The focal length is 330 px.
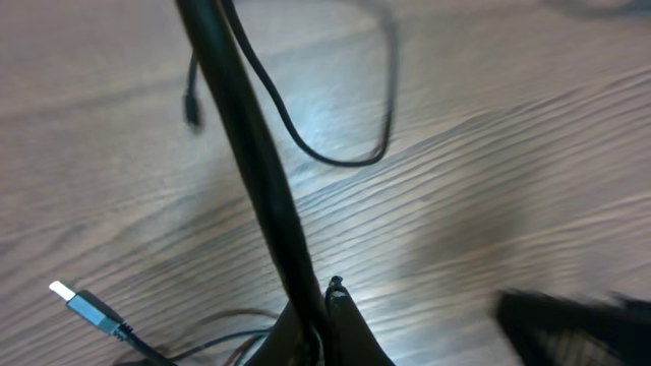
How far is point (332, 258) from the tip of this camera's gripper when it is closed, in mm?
190

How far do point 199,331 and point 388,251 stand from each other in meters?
0.17

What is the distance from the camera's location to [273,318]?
27.6 cm

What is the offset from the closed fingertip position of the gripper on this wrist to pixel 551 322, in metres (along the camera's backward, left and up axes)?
(-0.051, -0.102, -0.029)

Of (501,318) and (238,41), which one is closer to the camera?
(501,318)

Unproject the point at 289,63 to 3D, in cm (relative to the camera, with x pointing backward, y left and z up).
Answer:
(-27.2, 3.1, 9.9)

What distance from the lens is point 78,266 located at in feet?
0.82

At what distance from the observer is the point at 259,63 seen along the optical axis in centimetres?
26.8

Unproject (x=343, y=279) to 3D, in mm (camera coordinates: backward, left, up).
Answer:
(-284, -14, -82)

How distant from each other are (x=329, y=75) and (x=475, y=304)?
24.7 cm

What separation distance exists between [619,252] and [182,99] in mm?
438

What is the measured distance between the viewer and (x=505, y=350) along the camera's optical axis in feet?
1.03

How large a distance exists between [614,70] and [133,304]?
487 millimetres

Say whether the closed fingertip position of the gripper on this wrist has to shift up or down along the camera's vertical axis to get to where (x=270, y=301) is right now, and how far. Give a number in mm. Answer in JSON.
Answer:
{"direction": "down", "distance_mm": 65}

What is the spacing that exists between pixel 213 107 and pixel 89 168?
104 mm

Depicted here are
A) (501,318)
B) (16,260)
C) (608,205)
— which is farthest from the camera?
(608,205)

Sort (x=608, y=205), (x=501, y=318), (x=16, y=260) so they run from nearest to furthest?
(x=501, y=318) → (x=16, y=260) → (x=608, y=205)

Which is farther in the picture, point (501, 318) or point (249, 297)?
point (249, 297)

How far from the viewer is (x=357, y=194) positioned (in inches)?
11.19

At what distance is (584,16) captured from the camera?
31.6 centimetres

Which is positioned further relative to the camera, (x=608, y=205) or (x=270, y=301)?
(x=608, y=205)

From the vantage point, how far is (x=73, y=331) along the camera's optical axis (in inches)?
9.89

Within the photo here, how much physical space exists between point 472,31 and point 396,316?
266 millimetres

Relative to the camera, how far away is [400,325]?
295 mm

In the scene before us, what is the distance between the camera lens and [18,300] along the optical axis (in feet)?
0.80

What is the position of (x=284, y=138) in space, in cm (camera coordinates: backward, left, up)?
(-27.3, 3.5, 3.7)

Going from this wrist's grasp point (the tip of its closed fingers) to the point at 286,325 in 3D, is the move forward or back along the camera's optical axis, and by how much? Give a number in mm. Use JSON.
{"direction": "back", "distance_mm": 27}
